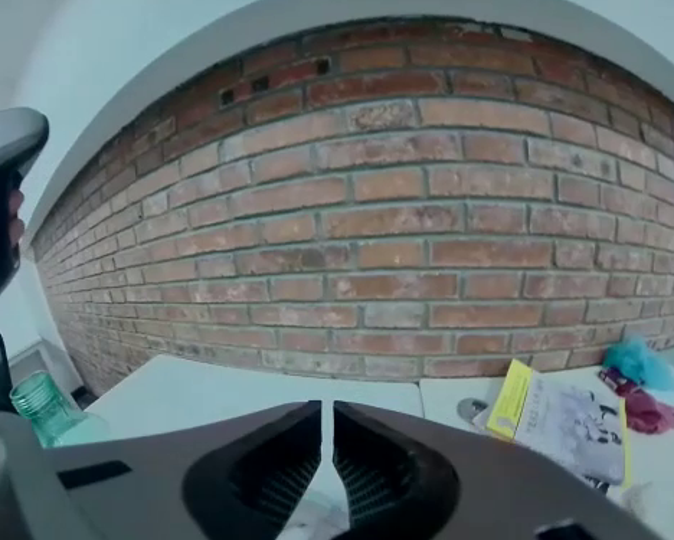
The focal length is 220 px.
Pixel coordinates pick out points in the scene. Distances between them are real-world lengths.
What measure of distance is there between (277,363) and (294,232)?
303 millimetres

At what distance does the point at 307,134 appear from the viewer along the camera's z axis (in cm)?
34.6

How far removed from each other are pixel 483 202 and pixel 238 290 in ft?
1.609

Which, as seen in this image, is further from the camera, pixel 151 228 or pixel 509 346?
pixel 151 228

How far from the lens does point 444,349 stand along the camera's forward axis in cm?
38.1

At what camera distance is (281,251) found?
40.2cm

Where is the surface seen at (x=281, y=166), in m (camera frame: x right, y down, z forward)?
(-0.096, -0.186, 0.367)

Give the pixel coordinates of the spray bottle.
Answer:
[41,408]

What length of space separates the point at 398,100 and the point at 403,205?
0.174 metres

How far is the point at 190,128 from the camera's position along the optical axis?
14.91 inches

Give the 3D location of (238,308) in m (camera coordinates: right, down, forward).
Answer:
(-0.221, 0.084, 0.452)

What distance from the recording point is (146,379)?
0.432 metres

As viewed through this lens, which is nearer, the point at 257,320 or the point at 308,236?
the point at 308,236

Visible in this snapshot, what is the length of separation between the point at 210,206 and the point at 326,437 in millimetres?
497

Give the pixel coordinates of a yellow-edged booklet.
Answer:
[563,419]

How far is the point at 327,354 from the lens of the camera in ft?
1.426

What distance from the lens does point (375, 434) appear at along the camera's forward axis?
71 mm

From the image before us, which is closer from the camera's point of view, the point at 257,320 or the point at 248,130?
the point at 248,130

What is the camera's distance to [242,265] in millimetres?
426
